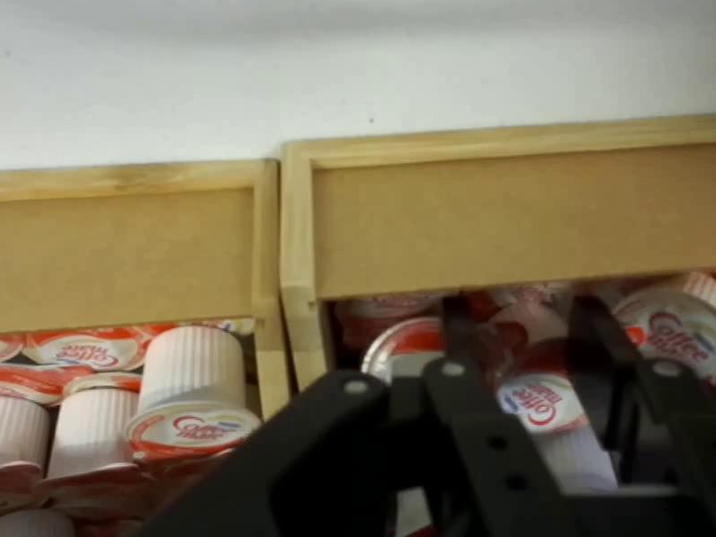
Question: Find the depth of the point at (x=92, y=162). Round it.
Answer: approx. 0.18 m

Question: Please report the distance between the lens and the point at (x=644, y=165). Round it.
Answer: approx. 0.17 m

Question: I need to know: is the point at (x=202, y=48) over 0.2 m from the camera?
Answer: no

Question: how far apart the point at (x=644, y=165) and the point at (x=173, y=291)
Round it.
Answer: approx. 0.13 m

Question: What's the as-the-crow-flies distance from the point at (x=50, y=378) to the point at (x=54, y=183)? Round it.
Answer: approx. 0.06 m

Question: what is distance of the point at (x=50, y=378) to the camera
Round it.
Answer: approx. 0.21 m

